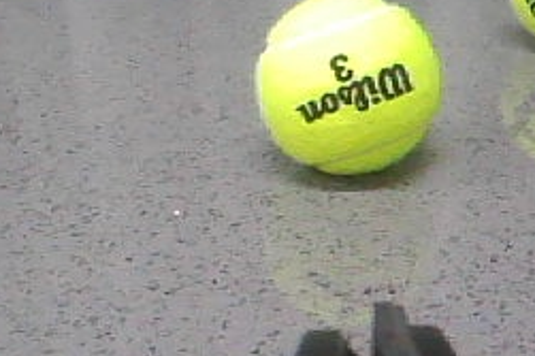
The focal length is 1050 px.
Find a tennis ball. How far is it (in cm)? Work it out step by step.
Position in the image: (348, 79)
Endpoints: (256, 82), (442, 82)
Size in the image = 442 - 256 = 186 px
True size ~ 6.4 cm
Distance = focal length * true size / size in the image = 1050 * 6.4 / 186 = 36.1 cm
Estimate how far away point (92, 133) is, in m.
0.425
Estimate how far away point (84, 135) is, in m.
0.423
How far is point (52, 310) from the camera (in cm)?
29.8
